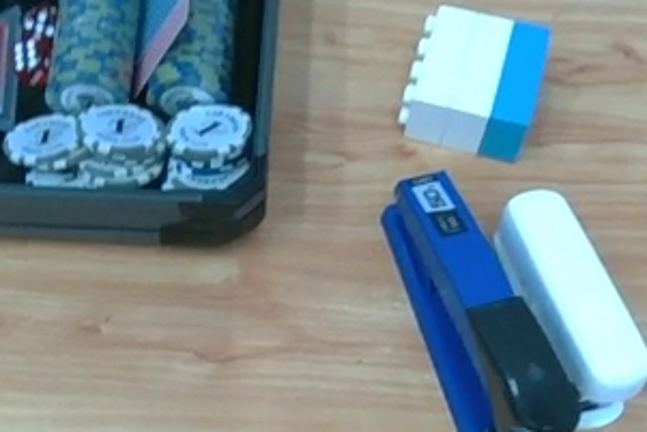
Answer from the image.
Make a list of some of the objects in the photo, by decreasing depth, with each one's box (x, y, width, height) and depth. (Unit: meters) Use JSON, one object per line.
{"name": "toy building block", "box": [400, 4, 152, 157], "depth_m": 0.451}
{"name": "poker chip", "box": [2, 114, 84, 58], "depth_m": 0.432}
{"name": "poker chip", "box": [163, 159, 88, 32], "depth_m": 0.428}
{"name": "poker chip", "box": [77, 103, 89, 60], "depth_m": 0.423}
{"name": "poker chip", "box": [168, 103, 83, 65], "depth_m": 0.422}

